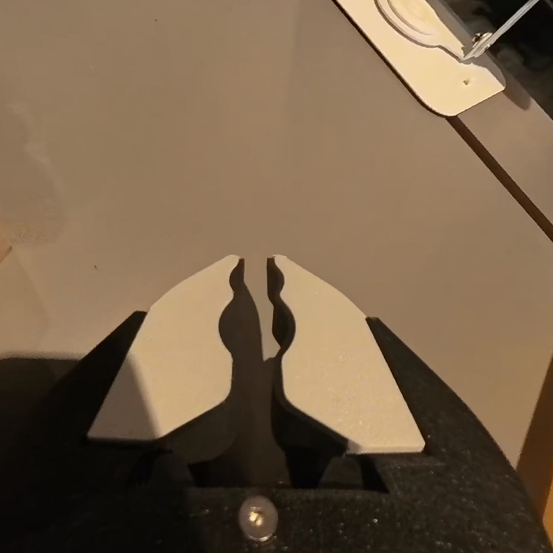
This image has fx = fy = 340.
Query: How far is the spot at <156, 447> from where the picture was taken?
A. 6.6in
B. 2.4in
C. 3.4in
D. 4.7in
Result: B.
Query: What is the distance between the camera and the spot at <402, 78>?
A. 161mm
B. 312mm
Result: B.
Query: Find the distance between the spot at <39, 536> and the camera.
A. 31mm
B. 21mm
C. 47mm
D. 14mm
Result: C.
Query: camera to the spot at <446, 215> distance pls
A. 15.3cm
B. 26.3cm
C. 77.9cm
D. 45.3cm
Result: B.
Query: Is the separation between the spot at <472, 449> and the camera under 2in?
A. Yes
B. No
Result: B.
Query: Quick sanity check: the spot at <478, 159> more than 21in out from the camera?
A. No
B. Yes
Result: A.
